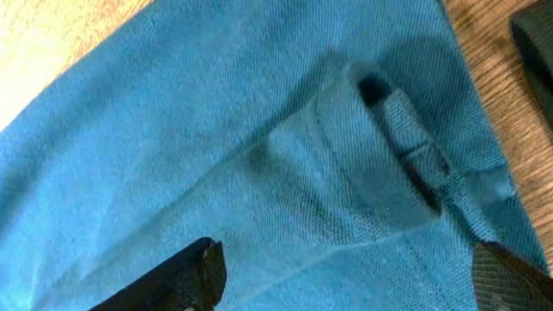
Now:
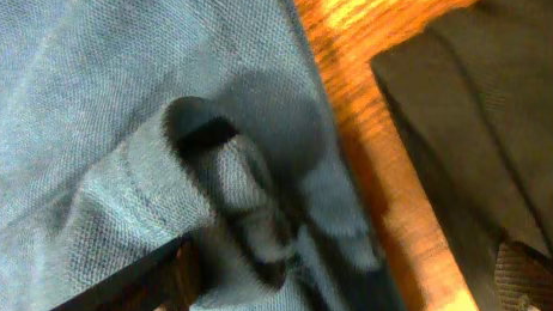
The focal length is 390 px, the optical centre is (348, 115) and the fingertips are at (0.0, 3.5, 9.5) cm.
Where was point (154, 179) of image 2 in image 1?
[339, 126]
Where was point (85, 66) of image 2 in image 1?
[268, 42]
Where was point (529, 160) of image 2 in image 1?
out of view
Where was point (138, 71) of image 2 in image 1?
[306, 44]
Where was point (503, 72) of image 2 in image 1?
out of view
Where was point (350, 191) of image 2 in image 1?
[488, 131]
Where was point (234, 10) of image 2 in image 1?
out of view
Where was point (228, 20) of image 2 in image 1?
out of view
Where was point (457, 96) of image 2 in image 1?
out of view
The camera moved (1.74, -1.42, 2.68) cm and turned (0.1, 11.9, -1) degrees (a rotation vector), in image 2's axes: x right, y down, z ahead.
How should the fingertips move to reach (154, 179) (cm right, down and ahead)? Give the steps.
Same point in image 1: (339, 126)
Lens distortion: small
With the camera's turn undone = (339, 126) rotated by (-0.1, -11.9, 1) degrees = (256, 126)
Shift in x = 256 − 154 = 102 px
Pixels from centre = 256 − 348 = -92 px
Depth = (focal length × move right − pixels from centre × move ahead) ÷ shift = (390 × 1.74 − (-92) × 2.68) ÷ 102 = (678.6 − (-246.56)) ÷ 102 = 925.16 ÷ 102 = 9.1 cm
Right of the camera = (x − centre x) × depth ÷ focal length = (154 − 348) × 9.1 ÷ 390 = -4.5 cm
Down from the camera = (y − centre y) × depth ÷ focal length = (179 − 115) × 9.1 ÷ 390 = 1.5 cm
Offset = (right, down, depth) − fingertips = (-4.5, 1.5, 9.1) − (0.0, 3.5, 9.5) = (-4.5, -2.0, -0.4) cm
Would the fingertips close on that exact spot? no
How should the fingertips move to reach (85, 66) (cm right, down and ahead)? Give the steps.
Same point in image 1: (268, 42)
Lens distortion: small
With the camera's turn undone = (268, 42) rotated by (-0.1, -11.9, 1) degrees = (180, 36)
Shift in x = 180 − 85 = 95 px
Pixels from centre = 180 − 348 = -168 px
Depth = (focal length × move right − pixels from centre × move ahead) ÷ shift = (390 × 1.74 − (-168) × 2.68) ÷ 95 = (678.6 − (-450.24)) ÷ 95 = 1128.84 ÷ 95 = 11.9 cm
Right of the camera = (x − centre x) × depth ÷ focal length = (85 − 348) × 11.9 ÷ 390 = -8.0 cm
Down from the camera = (y − centre y) × depth ÷ focal length = (66 − 115) × 11.9 ÷ 390 = -1.5 cm
Offset = (right, down, depth) − fingertips = (-8.0, -1.5, 11.9) − (0.0, 3.5, 9.5) = (-8.0, -5.0, 2.4) cm
Would the fingertips close on that exact spot? no
